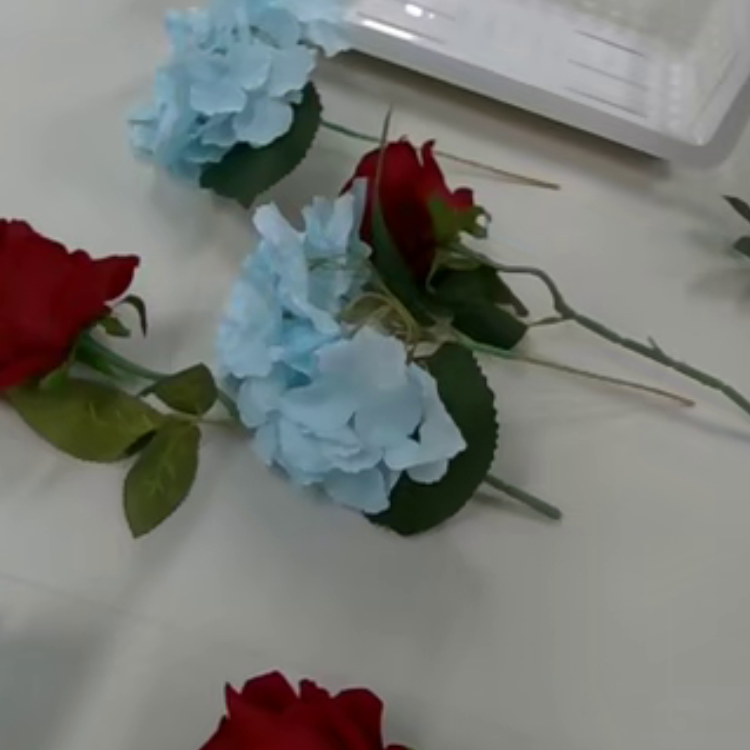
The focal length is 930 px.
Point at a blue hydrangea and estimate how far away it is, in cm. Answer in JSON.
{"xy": [250, 64], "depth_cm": 52.4}
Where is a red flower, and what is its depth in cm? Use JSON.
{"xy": [410, 189], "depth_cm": 51.1}
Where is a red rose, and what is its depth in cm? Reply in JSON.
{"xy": [8, 304], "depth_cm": 39.1}
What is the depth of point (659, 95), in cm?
78.5
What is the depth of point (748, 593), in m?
0.473
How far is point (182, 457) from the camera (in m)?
0.427
